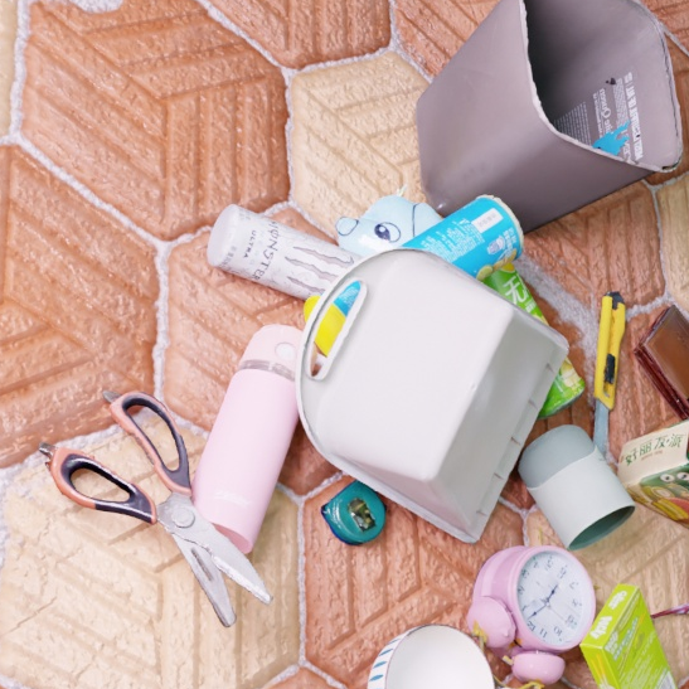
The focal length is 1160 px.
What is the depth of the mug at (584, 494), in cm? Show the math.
Edges: (540, 435), (607, 535)
True span across the line of sight ≈ 12.1 cm
Span in the image = √((607 − 540)² + (535 − 435)²) = 120 px
Depth = focal length × true span ÷ span in the image = 1160 × 12.1 ÷ 120 = 117.0 cm
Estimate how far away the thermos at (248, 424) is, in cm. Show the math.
Edges: (294, 326), (220, 533)
True span across the line of sight ≈ 18.6 cm
Span in the image = √((294 − 220)² + (533 − 326)²) = 220 px
Depth = focal length × true span ÷ span in the image = 1160 × 18.6 ÷ 220 = 98.1 cm
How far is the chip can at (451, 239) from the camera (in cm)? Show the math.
Edges: (315, 341), (516, 218)
True span across the line of sight ≈ 21.5 cm
Span in the image = √((516 − 315)² + (341 − 218)²) = 236 px
Depth = focal length × true span ÷ span in the image = 1160 × 21.5 ÷ 236 = 105.7 cm
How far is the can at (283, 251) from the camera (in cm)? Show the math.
Edges: (215, 222), (345, 273)
True span across the line of sight ≈ 12.7 cm
Span in the image = √((345 − 215)² + (273 − 222)²) = 140 px
Depth = focal length × true span ÷ span in the image = 1160 × 12.7 ÷ 140 = 105.2 cm
